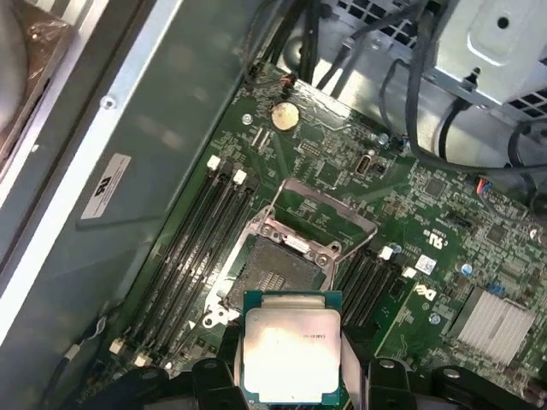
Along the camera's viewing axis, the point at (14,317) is 10.4 centimeters out.
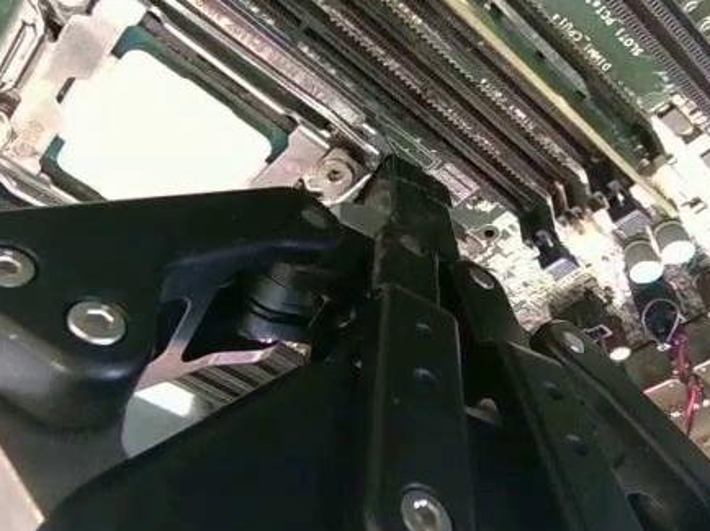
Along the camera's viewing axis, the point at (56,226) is 8.3 centimeters out.
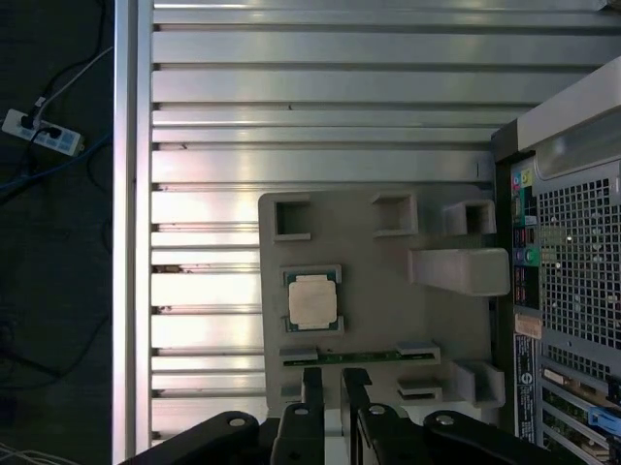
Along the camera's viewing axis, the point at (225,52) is 37.7 centimeters out.
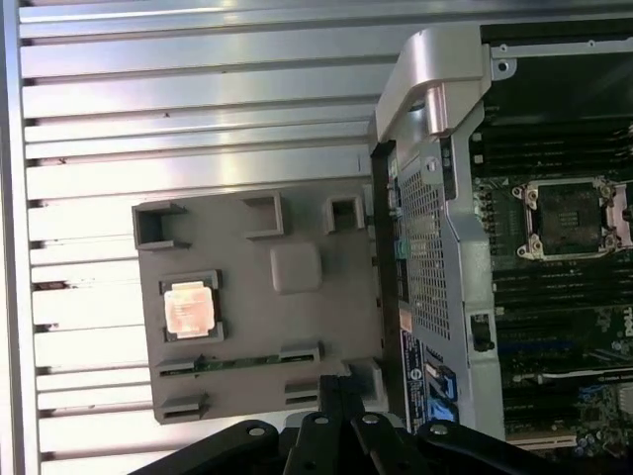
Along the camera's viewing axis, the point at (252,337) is 36.4 centimeters out.
